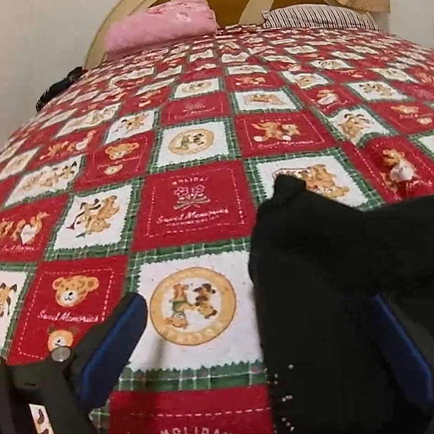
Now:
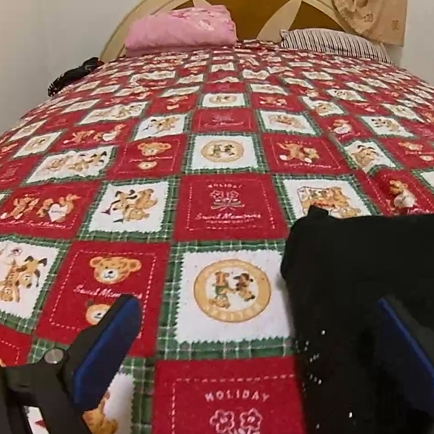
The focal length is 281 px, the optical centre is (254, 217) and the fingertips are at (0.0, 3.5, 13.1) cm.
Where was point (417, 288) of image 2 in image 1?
[414, 279]
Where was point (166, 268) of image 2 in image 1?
[123, 284]
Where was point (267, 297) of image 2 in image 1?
[231, 312]
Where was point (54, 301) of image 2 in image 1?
[21, 329]
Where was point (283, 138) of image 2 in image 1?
[258, 118]
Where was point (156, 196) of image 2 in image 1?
[119, 202]
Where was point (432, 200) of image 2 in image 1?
out of view
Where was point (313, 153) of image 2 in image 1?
[293, 129]
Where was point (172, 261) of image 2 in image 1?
[129, 275]
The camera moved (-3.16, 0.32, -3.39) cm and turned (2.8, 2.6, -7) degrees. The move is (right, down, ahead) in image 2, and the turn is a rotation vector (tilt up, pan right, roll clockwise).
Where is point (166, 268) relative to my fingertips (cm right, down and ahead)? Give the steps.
In image 1: (123, 284)
Lens distortion: too large to triangulate
Estimated depth ≈ 18.2 cm
Right of the camera ≈ -6.0 cm
Down from the camera ≈ 3.5 cm
Offset = (right, down, depth) - fingertips = (-6.0, 3.5, 18.2) - (0.0, 3.5, 13.1) = (-6.0, 0.0, 5.1) cm
Would the fingertips close on that exact spot? no
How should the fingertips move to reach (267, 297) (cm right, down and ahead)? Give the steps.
In image 1: (231, 312)
Lens distortion: small
With the camera's turn undone = (231, 312) rotated by (-2.8, -2.6, 7) degrees = (205, 324)
Parallax in x = 205 - 267 = -62 px
Pixels from centre = 205 - 254 = -49 px
Depth = (focal length × move right - pixels from centre × move ahead) / parallax = (281 × (-3.16) - (-49) × (-3.39)) / (-62) = (-887.96 - 166.11) / (-62) = -1054.07 / (-62) = 17.0 cm
Right of the camera ≈ 0.8 cm
Down from the camera ≈ 5.0 cm
Offset = (right, down, depth) - fingertips = (0.8, 5.0, 17.0) - (0.0, 3.5, 13.1) = (0.8, 1.5, 3.9) cm
Would the fingertips close on that exact spot? no
